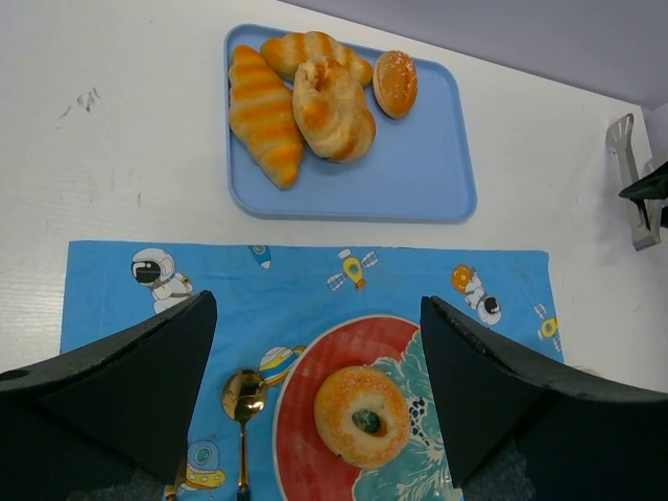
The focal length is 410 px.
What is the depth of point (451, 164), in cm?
52.5
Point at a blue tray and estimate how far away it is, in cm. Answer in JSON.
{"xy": [413, 176], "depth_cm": 49.8}
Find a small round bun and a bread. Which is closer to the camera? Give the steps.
Small round bun: at (395, 73), depth ≈ 47.3 cm
Bread: at (263, 122), depth ≈ 39.5 cm
Depths: 39.5 < 47.3
Answer: bread
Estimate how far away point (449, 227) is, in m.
0.50
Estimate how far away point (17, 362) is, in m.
0.32
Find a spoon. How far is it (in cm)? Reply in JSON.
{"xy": [244, 391], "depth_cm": 35.6}
